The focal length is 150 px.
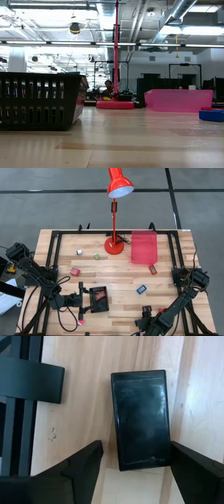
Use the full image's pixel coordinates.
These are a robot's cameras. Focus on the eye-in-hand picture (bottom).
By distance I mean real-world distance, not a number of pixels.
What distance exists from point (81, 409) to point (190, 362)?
0.08 meters

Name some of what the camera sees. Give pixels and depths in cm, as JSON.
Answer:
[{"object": "black block", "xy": [140, 420], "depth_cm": 8.8}, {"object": "black frame rail", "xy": [9, 434], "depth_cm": 10.4}]

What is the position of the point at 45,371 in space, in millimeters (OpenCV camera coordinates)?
(-40, -30, 94)

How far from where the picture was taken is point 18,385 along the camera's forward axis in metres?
0.09

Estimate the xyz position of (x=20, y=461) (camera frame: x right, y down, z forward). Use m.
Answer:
(-0.062, 0.028, 0.105)

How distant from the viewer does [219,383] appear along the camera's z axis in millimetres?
99

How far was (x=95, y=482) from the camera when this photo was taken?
0.09 meters

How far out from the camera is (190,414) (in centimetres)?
10.1

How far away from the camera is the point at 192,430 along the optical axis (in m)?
0.10

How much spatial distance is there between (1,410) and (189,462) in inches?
4.63

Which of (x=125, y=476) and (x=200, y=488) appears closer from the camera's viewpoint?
(x=200, y=488)

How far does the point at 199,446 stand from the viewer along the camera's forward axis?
4.01 inches

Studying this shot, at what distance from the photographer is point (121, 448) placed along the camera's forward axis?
3.50 inches

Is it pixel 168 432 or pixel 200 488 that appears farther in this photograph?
pixel 168 432

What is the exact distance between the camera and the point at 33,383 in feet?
0.31
